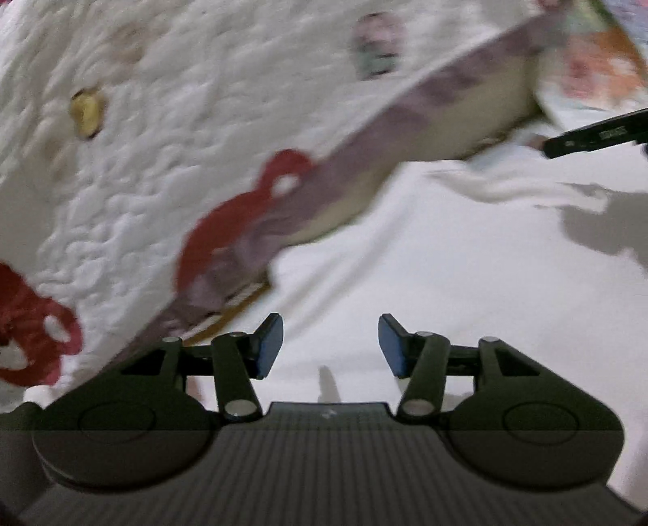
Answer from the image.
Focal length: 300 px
Input: distance from camera to the point at (105,86), in millimetres? Format: JSON
Output: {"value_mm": 183}
Input: distance from camera to the point at (357,286), in millimetres? Format: JSON
Output: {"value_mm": 234}
Input: distance from camera to the point at (321,118), in millimetres? Format: JSON
Output: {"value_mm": 301}
Input: distance from camera to the point at (416,18), in millimetres? Format: JSON
Output: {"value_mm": 278}
Input: distance from camera to the point at (231,342), in millimetres? Format: JSON
Output: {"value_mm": 97}
Input: distance from camera to the point at (408,256), in millimetres? Format: JSON
Output: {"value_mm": 239}
